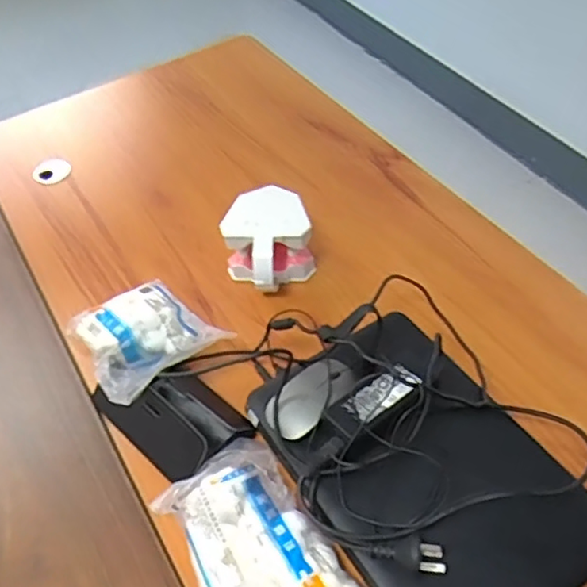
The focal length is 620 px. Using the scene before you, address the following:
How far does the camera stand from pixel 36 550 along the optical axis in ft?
2.013

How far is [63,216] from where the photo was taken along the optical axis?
96.6 cm

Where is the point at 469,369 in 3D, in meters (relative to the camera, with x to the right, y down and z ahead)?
(0.204, 0.088, 0.719)

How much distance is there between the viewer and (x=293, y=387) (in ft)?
2.165

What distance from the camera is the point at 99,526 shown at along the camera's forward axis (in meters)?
0.625

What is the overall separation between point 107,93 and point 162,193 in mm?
298

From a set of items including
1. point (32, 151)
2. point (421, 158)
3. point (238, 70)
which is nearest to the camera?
point (32, 151)

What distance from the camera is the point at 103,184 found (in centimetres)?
101.2

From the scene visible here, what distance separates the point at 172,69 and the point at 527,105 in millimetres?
1308

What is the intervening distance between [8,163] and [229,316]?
53.4 centimetres

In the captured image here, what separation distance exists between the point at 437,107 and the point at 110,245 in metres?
1.798

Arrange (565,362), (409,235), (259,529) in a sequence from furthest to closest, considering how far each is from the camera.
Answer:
(409,235), (565,362), (259,529)

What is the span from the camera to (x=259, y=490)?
609 millimetres

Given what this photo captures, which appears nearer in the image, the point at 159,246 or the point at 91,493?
the point at 91,493

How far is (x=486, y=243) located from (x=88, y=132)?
2.300 feet

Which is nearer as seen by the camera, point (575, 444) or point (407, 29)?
point (575, 444)

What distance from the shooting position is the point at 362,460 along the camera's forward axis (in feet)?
1.956

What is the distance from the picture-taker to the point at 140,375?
26.67 inches

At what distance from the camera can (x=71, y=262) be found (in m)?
0.896

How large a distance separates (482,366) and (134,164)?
65.7cm

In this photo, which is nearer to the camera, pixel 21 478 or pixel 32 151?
pixel 21 478

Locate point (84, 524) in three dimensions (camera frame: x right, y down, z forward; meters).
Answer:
(-0.211, 0.234, 0.626)

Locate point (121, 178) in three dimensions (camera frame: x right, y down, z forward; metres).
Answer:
(-0.283, -0.189, 1.020)
